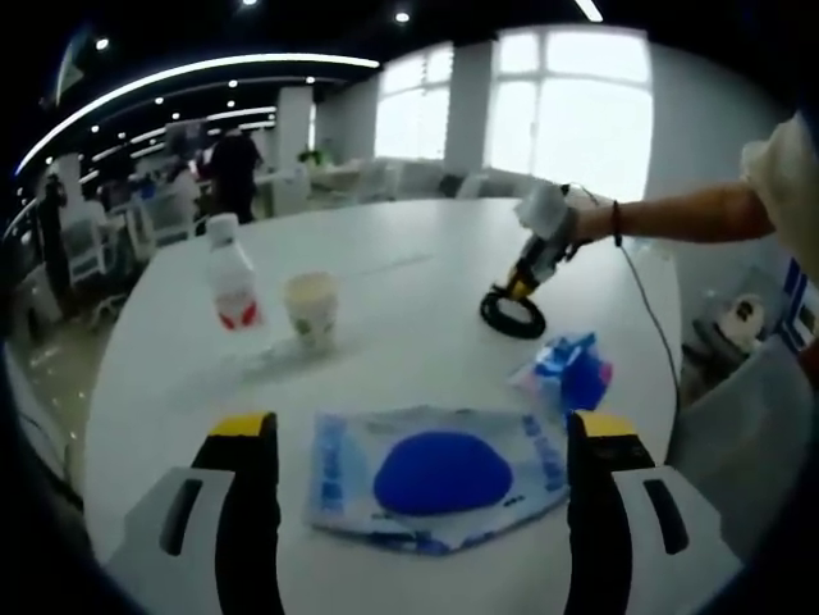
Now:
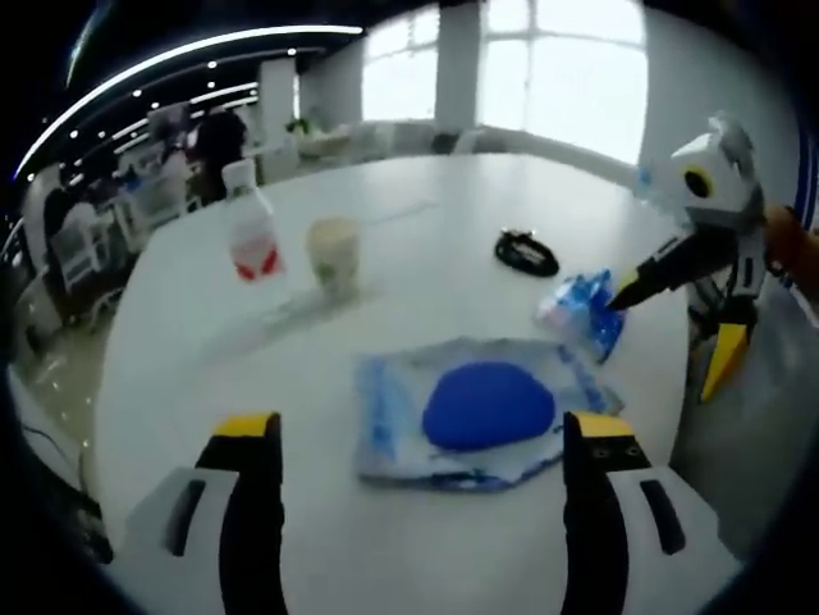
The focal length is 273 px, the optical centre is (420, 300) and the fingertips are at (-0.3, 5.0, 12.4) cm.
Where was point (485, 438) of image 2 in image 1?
[434, 506]
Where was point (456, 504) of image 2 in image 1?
[399, 561]
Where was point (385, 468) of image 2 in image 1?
[334, 521]
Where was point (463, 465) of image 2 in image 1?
[406, 528]
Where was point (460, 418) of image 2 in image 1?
[411, 485]
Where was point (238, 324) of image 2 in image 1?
[220, 366]
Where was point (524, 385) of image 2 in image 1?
[481, 457]
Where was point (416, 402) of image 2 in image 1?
[369, 465]
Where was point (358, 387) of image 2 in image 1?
[315, 444]
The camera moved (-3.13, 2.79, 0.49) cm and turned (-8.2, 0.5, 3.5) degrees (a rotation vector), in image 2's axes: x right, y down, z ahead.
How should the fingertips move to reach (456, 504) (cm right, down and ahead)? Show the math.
Match in image 1: (399, 561)
Lens distortion: too large to triangulate
Depth by eye: about 14.4 cm
Right of the camera: about 2.4 cm
Down from the camera: about 13.6 cm
Offset = (right, down, depth) - fingertips = (2.4, 13.6, 14.4) - (-0.3, 5.0, 12.4) = (2.7, 8.6, 2.0) cm
If I closed now, would that point be between the fingertips? no
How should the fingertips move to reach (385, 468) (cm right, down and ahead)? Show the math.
Match in image 1: (334, 521)
Lens distortion: too large to triangulate
Depth by eye: about 14.9 cm
Right of the camera: about -2.2 cm
Down from the camera: about 10.6 cm
Offset = (right, down, depth) - fingertips = (-2.2, 10.6, 14.9) - (-0.3, 5.0, 12.4) = (-1.9, 5.6, 2.5) cm
If I closed now, would that point be between the fingertips? no
